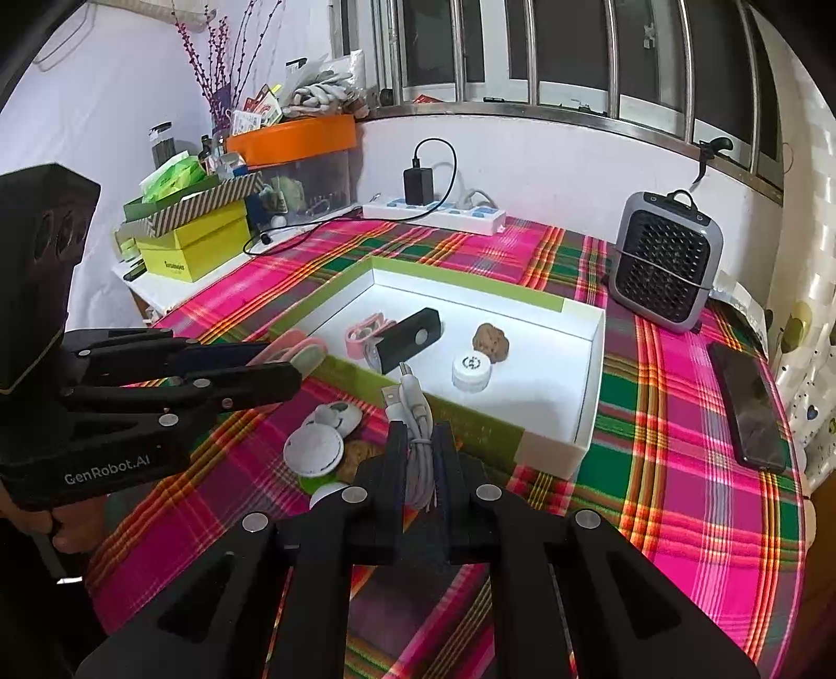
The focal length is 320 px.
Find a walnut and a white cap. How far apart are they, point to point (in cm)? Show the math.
Walnut: at (489, 340), depth ~ 23.4 cm
White cap: at (471, 369), depth ~ 22.0 cm
Difference across the image ~ 2.5 cm
Depth difference = 23.4 - 22.0 = 1.4 cm
Straight-line distance = sqrt(difference across the image**2 + depth difference**2) = sqrt(2.5**2 + 1.4**2) = 2.9 cm
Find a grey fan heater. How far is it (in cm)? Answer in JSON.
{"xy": [666, 258], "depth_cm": 24.0}
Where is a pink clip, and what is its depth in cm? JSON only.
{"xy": [355, 333], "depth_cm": 26.1}
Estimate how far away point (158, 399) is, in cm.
8.5
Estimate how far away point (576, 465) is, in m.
0.157
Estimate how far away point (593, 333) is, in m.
0.255
